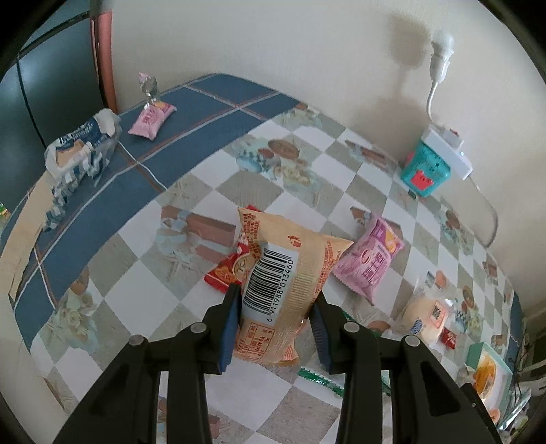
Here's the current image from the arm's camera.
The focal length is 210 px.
Query: Estimate how far from the lens the spot at [427, 179] is. I need it in cm. Number only.
Result: 30.4
Query: I want to know how far the orange barcode packet at [286, 283] is from the camera. I need it in cm. Number only.
Result: 9.5
Query: Do you think the spot at [187, 152] or the pink packet at [369, 263] is closer to the camera?
Result: pink packet at [369, 263]
Query: Estimate the distance between the camera and the red packet at [225, 273]. I need it in cm. Number only.
Result: 18.3
Query: Is the spot at [332, 92] or is the spot at [111, 208] the farther one from the camera?
Result: spot at [332, 92]
Query: The spot at [256, 171] is how far from the camera? I need it in cm. Number only.
Result: 27.6
Query: What distance is the spot at [368, 113] from the camera at? I need it in cm. Number only.
Result: 35.3
Query: Could you estimate how far the spot at [154, 249] is from the camera? I need it in cm. Number only.
Result: 19.9
